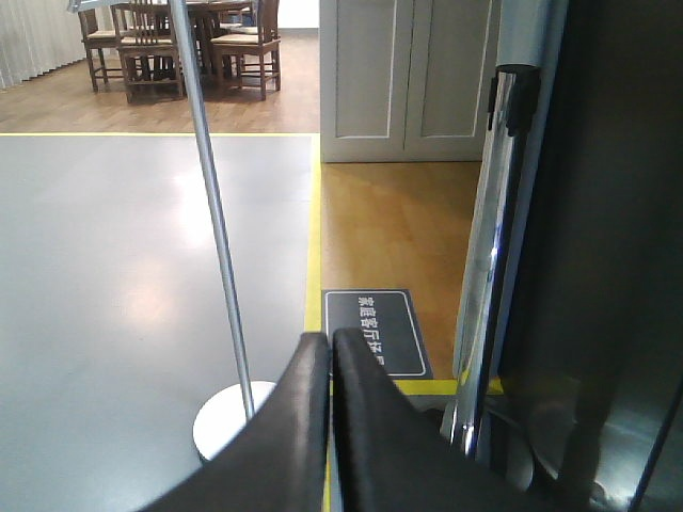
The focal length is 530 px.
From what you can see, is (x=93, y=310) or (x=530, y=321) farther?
(x=93, y=310)

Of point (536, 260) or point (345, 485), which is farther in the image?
point (536, 260)

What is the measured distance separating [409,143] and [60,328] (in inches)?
80.68

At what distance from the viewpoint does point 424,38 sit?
2.748m

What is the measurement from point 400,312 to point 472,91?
1.654m

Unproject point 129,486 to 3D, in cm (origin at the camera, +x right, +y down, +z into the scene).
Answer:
(-42.6, 55.1, 114.7)

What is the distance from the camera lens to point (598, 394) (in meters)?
0.896

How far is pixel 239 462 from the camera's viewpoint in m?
0.069

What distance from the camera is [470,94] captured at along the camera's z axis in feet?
9.551

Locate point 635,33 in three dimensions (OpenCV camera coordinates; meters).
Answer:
(0.456, -0.294, 0.783)

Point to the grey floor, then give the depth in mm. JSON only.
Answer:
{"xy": [108, 267], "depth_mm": 2033}

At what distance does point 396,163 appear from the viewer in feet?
9.946

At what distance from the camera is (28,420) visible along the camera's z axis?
1.323 meters

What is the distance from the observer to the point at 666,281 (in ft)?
2.353

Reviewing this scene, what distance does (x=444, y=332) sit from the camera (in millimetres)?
1634

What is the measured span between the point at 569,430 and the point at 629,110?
1.957ft

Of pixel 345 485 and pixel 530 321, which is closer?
pixel 345 485

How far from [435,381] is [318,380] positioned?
143.7 centimetres
